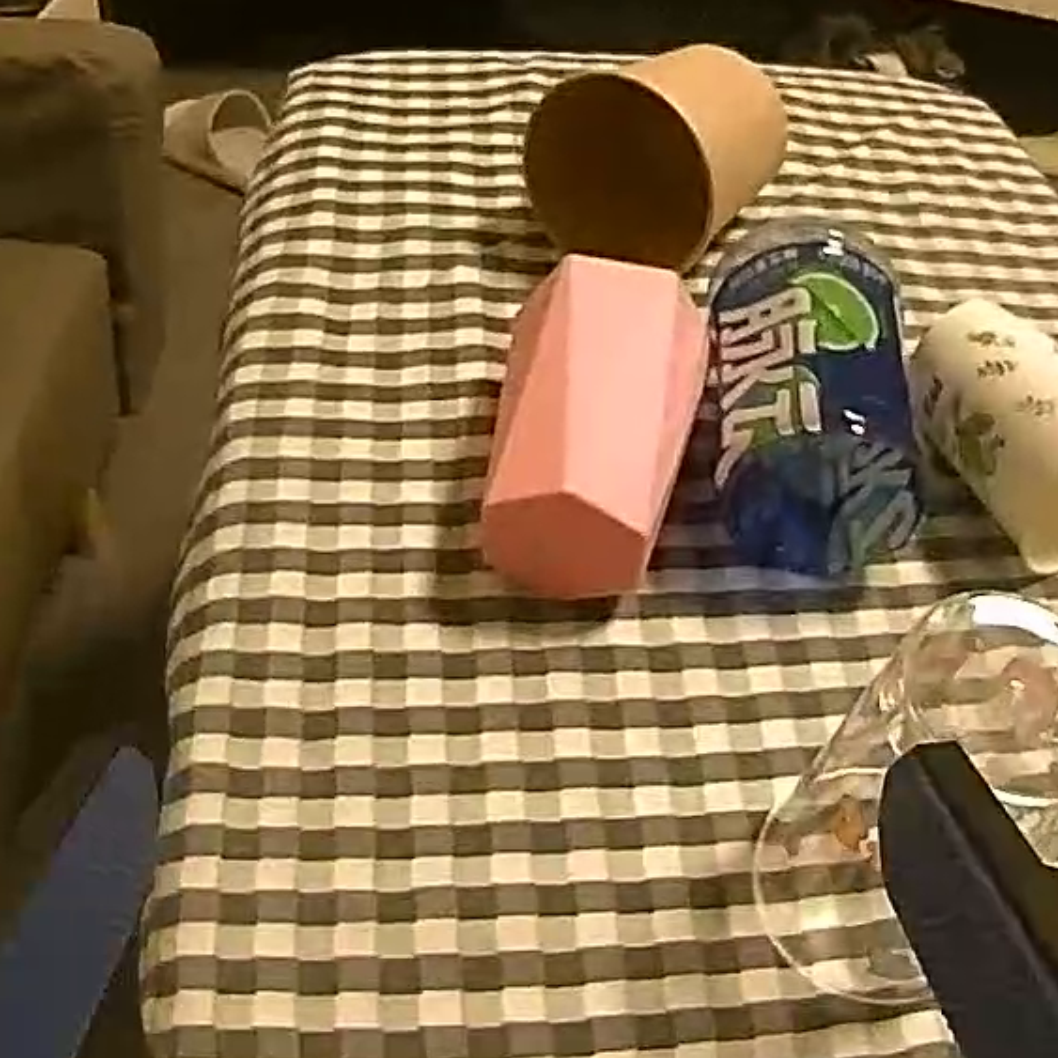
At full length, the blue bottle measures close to 119mm.
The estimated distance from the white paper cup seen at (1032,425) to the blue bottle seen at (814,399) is 80mm.
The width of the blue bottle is 60mm.
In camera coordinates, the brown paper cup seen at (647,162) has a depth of 468mm.
